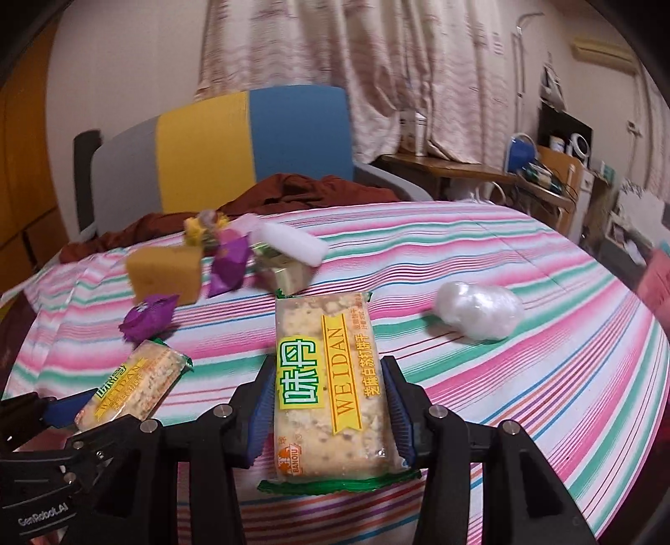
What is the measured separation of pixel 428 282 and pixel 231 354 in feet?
0.638

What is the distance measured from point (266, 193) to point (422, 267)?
1.375 ft

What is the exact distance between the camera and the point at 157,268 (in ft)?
0.682

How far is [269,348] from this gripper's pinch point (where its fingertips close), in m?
0.072

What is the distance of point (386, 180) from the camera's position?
2.244 feet

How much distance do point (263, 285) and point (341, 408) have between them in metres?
0.182

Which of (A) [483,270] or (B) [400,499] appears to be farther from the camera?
(A) [483,270]

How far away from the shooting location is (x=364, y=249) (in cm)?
30.8

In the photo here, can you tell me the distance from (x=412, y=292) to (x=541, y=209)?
1729 mm

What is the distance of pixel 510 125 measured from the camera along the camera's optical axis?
1.089m

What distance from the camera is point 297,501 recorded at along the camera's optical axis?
95mm

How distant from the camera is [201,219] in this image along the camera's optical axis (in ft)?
0.945

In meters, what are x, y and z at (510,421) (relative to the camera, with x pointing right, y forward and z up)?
(0.061, 0.062, -0.043)

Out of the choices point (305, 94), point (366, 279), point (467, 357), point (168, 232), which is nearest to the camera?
point (467, 357)

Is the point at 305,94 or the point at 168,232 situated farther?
the point at 305,94

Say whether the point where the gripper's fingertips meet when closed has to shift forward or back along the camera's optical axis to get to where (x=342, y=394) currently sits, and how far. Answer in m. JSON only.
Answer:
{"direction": "back", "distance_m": 0.030}

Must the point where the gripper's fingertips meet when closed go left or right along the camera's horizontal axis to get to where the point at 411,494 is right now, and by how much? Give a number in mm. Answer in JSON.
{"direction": "right", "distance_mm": 40}

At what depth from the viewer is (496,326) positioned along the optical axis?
0.165m

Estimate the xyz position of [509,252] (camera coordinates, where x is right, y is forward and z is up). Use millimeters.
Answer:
(259, 301, 59)

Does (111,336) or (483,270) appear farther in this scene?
(483,270)

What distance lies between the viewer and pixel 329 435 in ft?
0.290

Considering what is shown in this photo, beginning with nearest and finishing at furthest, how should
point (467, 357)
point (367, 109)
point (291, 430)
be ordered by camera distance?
point (291, 430)
point (467, 357)
point (367, 109)

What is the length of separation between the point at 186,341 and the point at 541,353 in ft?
0.976

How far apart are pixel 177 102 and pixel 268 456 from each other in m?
1.345

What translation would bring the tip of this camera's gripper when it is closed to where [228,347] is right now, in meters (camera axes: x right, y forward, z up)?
(-0.079, 0.056, -0.005)

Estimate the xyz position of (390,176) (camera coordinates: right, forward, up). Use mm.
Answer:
(189, 720, 357)

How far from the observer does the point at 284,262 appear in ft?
0.756
